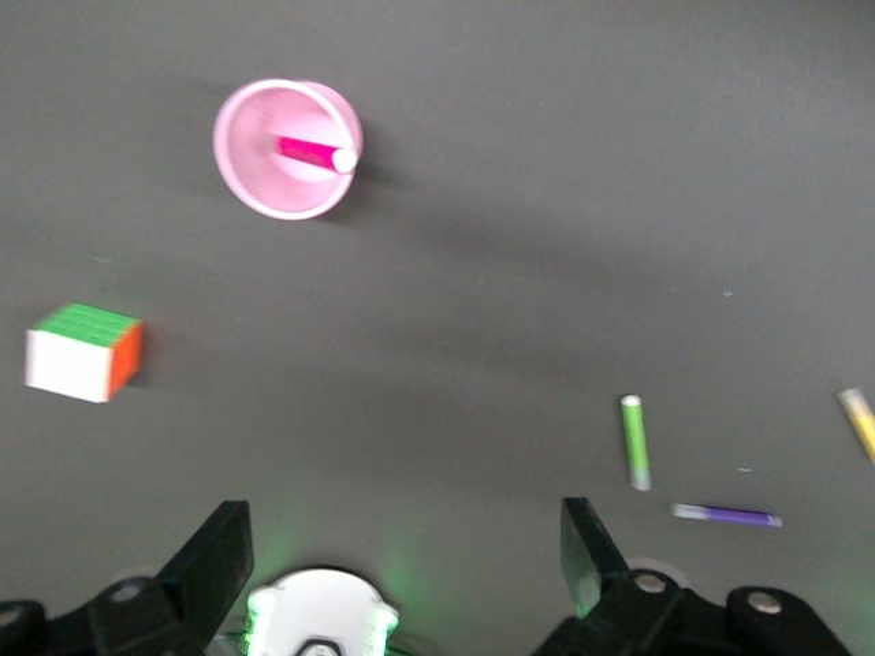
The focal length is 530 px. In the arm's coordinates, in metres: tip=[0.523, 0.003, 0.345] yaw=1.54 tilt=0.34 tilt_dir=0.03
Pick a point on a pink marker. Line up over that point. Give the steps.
Pink marker: pixel (332, 157)
Spot straight below the gripper: (420, 241)
Gap right in the picture ≈ -0.055 m
Gap up in the picture ≈ 0.086 m
Picture right, in the arm's axes = (cos(yaw), sin(yaw)) = (cos(1.54), sin(1.54)) = (0.031, 1.000)
Picture up, in the arm's axes = (-sin(yaw), cos(yaw)) = (-1.000, 0.031)
Move = gap right × picture right + gap up × picture up = -0.055 × (0.031, 1.000) + 0.086 × (-1.000, 0.031) = (-0.088, -0.052) m
New position = tip + move = (0.523, 0.003) + (-0.088, -0.052) = (0.435, -0.049) m
Length of the move = √((-0.088)² + (-0.052)²) = 0.102 m
Already lined up (within 0.02 m)? 0.102 ≥ 0.02, so no
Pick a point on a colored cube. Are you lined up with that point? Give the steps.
Colored cube: pixel (84, 349)
Spot straight below the gripper: (420, 241)
Gap right in the picture ≈ -0.293 m
Gap up in the picture ≈ -0.071 m
Picture right, in the arm's axes = (cos(yaw), sin(yaw)) = (cos(1.54), sin(1.54)) = (0.031, 1.000)
Picture up, in the arm's axes = (-sin(yaw), cos(yaw)) = (-1.000, 0.031)
Move = gap right × picture right + gap up × picture up = -0.293 × (0.031, 1.000) + (-0.071) × (-1.000, 0.031) = (0.062, -0.295) m
New position = tip + move = (0.523, 0.003) + (0.062, -0.295) = (0.585, -0.292) m
Length of the move = √(0.062² + (-0.295)²) = 0.301 m
Lined up (within 0.02 m)? 0.301 ≥ 0.02, so no
